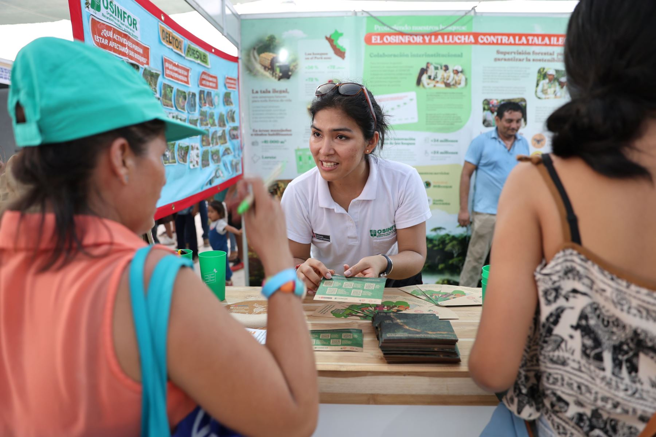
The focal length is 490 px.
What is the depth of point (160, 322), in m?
0.58
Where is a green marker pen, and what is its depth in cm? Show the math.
Position in the image: (267, 184)
Edge pixels: (237, 212), (286, 161)
Span in the image = √((286 - 237)² + (212 - 161)²) = 71 px
Physical span ≈ 10.8 cm
Distance from the camera = focal length × physical span / span in the image = 490 × 10.8 / 71 = 74.5 cm
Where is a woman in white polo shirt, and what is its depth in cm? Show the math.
Position in the image: (354, 196)
Edge pixels: (336, 84), (368, 275)
Span in the image = √((368 - 336)² + (275 - 84)²) = 194 px
Physical span ≈ 56.8 cm
Distance from the camera = focal length × physical span / span in the image = 490 × 56.8 / 194 = 143.5 cm
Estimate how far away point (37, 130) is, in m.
0.60
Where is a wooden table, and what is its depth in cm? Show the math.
Position in the image: (383, 375)
Edge pixels: (226, 300), (495, 397)
Span in the image = √((495 - 226)² + (397 - 300)²) = 286 px
Physical span ≈ 55.4 cm
Distance from the camera = focal length × physical span / span in the image = 490 × 55.4 / 286 = 94.9 cm
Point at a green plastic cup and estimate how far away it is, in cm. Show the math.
Position in the image: (214, 271)
Edge pixels: (209, 250), (220, 300)
Span in the image = √((220 - 209)² + (300 - 250)²) = 51 px
Physical span ≈ 12.2 cm
Distance from the camera = focal length × physical span / span in the image = 490 × 12.2 / 51 = 117.2 cm
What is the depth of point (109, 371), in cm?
58.5
